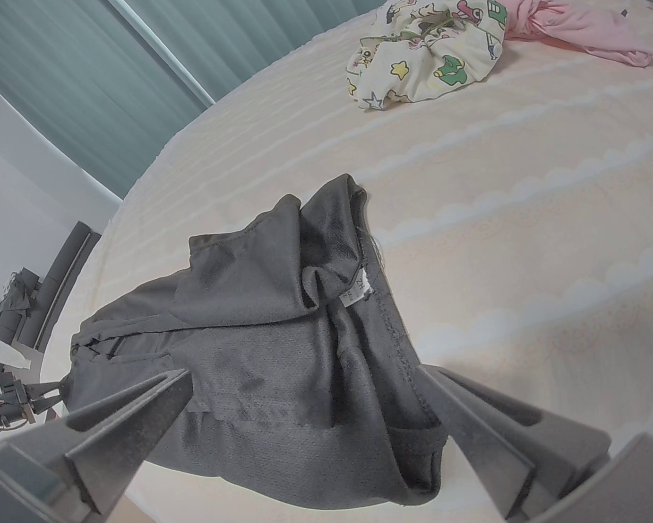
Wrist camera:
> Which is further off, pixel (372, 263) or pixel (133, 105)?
Pixel (133, 105), I'd say.
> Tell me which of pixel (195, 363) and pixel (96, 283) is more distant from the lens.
That's pixel (96, 283).
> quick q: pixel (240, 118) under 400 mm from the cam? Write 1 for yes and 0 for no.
0
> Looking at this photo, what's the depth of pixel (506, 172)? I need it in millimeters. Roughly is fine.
150 mm or so.
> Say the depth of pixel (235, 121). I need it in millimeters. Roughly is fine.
It's 560 mm away.
